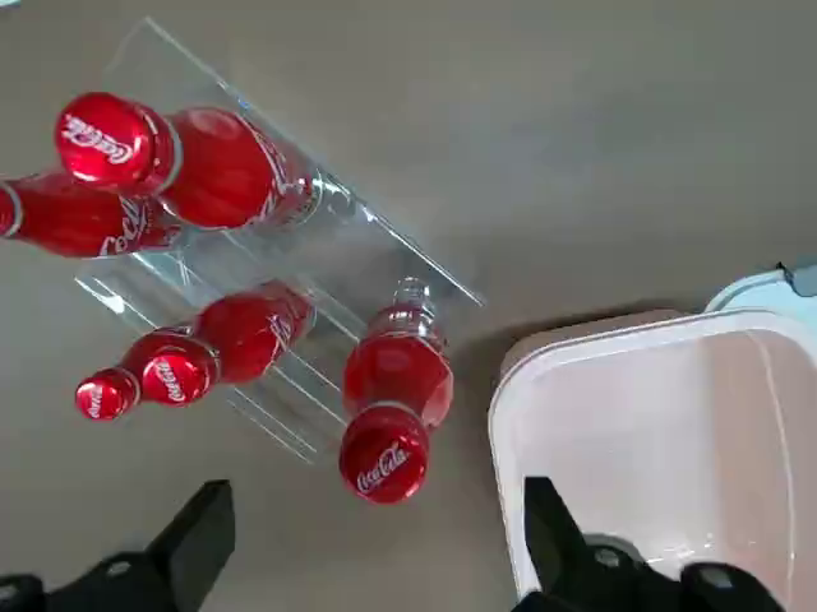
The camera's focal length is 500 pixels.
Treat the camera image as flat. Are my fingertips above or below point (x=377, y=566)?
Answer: The fingertips appear above point (x=377, y=566) in the camera image.
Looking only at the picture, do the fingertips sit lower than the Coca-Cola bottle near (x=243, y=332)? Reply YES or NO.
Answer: YES.
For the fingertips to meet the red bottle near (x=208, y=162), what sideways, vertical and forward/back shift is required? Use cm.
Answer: Roughly 6.5 centimeters left, 10.4 centimeters up and 3.6 centimeters forward.
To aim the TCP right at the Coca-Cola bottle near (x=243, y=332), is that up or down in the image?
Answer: Up, in the camera frame.
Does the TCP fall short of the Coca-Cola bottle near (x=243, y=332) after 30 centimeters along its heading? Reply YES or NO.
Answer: NO
